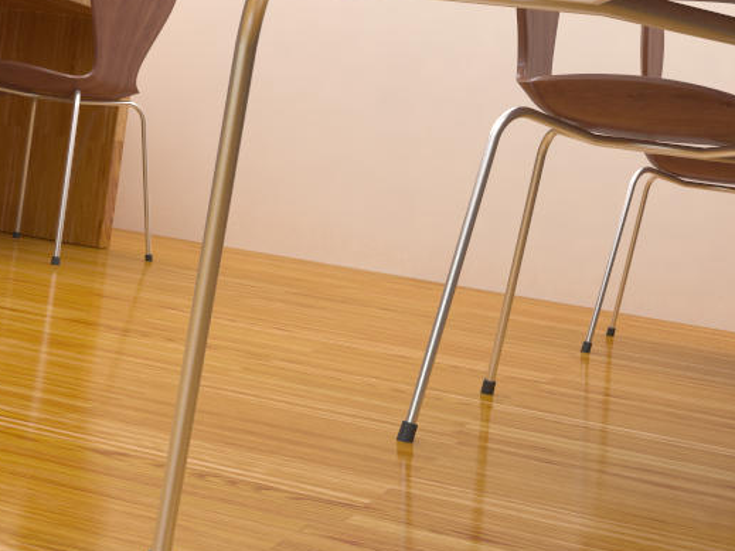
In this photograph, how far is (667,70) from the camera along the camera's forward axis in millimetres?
3388

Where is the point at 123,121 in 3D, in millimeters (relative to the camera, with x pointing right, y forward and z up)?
(-597, 3065, 379)

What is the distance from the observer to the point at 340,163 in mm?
3673

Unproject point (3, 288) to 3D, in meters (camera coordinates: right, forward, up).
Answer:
(-0.59, 2.05, -0.02)

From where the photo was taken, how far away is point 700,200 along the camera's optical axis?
3.37m

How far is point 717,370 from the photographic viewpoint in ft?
7.80

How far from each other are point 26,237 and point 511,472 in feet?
6.97

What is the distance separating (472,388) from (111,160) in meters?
1.59

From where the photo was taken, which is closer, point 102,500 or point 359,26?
point 102,500

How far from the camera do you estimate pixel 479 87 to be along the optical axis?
354cm

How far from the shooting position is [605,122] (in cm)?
133

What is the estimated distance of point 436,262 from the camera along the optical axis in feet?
11.8

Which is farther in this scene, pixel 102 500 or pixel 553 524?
pixel 553 524

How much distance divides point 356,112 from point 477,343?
1.54m

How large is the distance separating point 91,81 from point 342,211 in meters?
1.18

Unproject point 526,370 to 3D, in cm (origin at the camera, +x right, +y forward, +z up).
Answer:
(25, 198, -15)

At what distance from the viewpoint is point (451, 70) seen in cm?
357

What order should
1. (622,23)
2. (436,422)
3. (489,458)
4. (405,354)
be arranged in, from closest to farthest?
(489,458) < (436,422) < (405,354) < (622,23)

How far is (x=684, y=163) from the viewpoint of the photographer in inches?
91.9

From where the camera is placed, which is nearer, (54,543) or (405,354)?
(54,543)

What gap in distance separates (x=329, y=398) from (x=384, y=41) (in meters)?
2.30

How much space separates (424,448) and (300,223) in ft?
8.11

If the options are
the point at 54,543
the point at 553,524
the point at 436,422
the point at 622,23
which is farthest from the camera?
the point at 622,23
